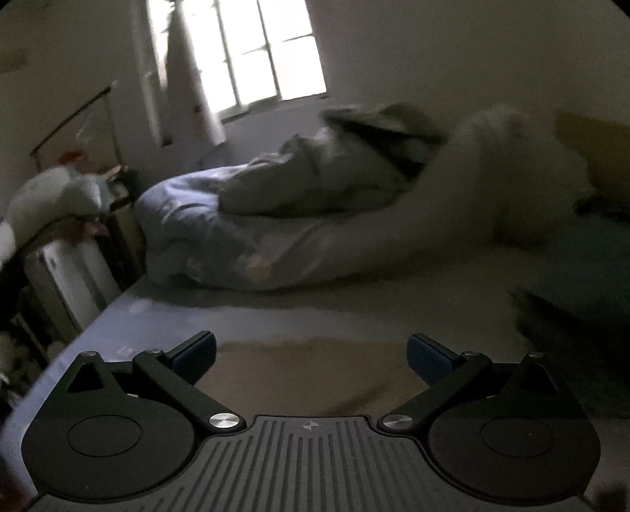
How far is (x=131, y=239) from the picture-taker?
4.312 ft

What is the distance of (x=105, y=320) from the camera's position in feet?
2.914

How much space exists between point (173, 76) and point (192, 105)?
20.4 cm

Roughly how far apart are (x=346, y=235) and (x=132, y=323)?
0.725 metres

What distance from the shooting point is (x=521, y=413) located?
4.8 centimetres

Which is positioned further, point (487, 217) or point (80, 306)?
point (80, 306)

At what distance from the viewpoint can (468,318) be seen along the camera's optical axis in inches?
20.05

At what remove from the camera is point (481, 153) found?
0.616 m

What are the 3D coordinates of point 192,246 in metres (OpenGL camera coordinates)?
(-0.369, 0.047, -0.872)

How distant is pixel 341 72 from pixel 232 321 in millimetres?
1052

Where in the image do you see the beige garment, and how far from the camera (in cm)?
(307, 374), 50.0 cm

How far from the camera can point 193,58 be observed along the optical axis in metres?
1.065

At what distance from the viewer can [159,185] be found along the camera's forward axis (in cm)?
104.4

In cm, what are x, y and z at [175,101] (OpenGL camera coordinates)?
(-64.7, 76.9, -116.1)

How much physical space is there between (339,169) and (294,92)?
2.480 feet

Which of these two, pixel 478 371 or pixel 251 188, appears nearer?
pixel 478 371

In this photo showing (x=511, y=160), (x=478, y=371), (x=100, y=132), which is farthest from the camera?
(x=100, y=132)

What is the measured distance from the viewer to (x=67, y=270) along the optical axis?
3.120 feet

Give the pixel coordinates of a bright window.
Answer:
[260,51]
